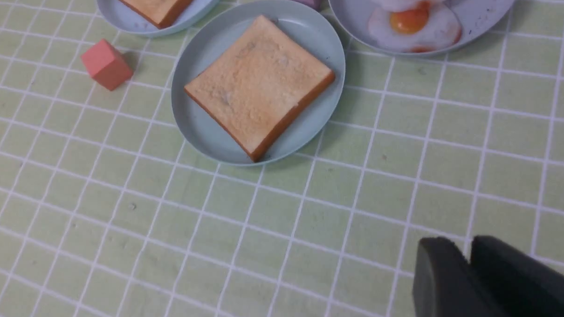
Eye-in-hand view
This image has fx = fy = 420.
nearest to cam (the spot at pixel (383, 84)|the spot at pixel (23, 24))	The spot at pixel (383, 84)
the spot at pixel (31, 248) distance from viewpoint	46.5 cm
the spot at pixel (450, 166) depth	37.0 cm
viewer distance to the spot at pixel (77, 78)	53.0 cm
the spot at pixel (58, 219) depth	46.7 cm
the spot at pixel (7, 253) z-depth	47.1 cm
